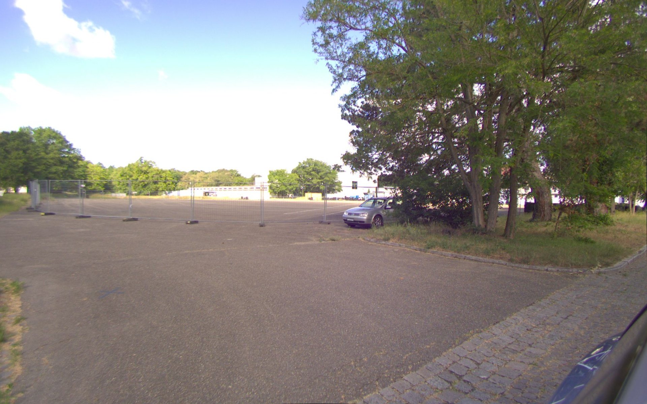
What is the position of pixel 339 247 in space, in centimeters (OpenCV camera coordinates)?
(59, 138, 977)

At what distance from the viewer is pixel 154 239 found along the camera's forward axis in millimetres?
10477

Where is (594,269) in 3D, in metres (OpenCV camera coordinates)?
(6.09, 1.52, 7.39)

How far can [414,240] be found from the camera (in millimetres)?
10250

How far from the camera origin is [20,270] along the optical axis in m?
6.29

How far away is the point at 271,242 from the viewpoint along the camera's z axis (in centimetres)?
1058

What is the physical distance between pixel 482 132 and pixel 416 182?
2.82 metres

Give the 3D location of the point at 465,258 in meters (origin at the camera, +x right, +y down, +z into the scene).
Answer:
(3.74, 1.48, 8.54)

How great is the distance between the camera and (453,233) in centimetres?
1126

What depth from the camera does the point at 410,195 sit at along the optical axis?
12577 millimetres

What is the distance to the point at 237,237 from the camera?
11414 mm

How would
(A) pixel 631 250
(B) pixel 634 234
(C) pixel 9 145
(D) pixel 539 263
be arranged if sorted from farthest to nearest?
(C) pixel 9 145
(B) pixel 634 234
(A) pixel 631 250
(D) pixel 539 263

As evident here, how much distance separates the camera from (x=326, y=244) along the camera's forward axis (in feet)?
33.7

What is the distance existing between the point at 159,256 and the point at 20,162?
70774mm

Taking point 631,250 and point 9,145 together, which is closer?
point 631,250

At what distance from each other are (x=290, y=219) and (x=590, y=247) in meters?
13.6

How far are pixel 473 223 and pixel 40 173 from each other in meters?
85.4

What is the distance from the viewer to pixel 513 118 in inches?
421

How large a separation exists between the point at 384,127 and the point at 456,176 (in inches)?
135

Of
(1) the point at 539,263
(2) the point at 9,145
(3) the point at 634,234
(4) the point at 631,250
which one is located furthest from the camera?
(2) the point at 9,145

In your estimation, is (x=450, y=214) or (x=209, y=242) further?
(x=450, y=214)

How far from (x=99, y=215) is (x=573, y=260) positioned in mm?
22327

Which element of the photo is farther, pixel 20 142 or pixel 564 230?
pixel 20 142
